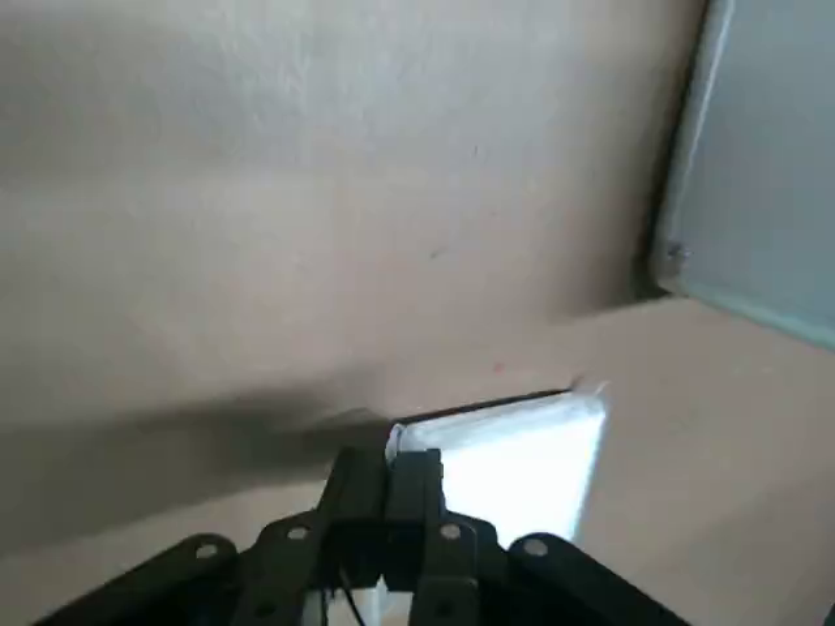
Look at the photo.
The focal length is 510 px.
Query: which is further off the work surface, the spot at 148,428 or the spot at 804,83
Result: spot at 804,83
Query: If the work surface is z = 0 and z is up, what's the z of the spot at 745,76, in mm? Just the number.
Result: 25
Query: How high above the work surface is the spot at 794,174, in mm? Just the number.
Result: 50
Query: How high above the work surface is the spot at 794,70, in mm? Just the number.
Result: 40
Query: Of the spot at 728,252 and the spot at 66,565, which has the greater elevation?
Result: spot at 728,252
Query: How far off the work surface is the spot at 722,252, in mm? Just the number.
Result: 34
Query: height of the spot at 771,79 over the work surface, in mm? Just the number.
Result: 34
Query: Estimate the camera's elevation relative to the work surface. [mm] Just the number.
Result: 138
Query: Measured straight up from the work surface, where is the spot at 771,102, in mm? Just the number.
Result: 36
